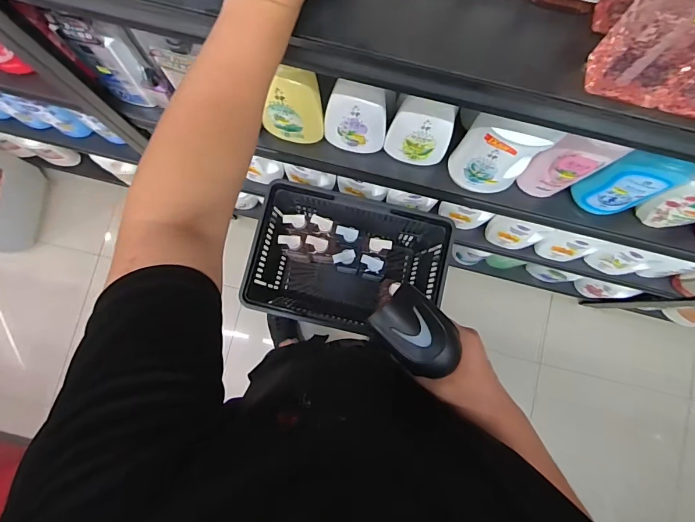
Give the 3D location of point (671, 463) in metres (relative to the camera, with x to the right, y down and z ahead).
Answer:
(1.256, 0.784, 1.528)

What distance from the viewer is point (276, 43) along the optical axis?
1.217 ft

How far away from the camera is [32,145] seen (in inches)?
53.83

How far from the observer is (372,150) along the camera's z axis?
738 mm

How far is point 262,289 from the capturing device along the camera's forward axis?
108.0 centimetres

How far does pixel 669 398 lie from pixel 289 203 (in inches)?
64.88

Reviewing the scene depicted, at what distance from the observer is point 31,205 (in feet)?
5.290

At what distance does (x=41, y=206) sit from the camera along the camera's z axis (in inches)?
66.05

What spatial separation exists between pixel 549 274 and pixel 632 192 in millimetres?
786

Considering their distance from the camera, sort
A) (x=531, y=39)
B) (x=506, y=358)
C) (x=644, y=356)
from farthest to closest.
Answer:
(x=506, y=358), (x=644, y=356), (x=531, y=39)

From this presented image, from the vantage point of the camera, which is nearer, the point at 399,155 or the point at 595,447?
the point at 399,155

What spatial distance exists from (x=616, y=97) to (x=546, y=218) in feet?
1.391

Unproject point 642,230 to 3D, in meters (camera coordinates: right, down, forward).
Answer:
(0.583, -0.060, 0.779)

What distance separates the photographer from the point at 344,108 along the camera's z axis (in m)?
0.632

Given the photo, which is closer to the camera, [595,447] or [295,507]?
[295,507]

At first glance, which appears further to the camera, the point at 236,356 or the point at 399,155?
the point at 236,356

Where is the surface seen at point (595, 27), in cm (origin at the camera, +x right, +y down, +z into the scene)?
(26.7, -25.1, 42.3)

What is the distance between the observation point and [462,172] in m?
0.706

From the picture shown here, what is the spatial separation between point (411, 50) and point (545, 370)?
4.969 ft

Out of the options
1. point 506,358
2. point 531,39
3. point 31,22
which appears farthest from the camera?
point 506,358

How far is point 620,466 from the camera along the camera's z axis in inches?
60.52

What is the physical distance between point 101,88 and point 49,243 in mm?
1379

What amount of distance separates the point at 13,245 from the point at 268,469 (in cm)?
167.5
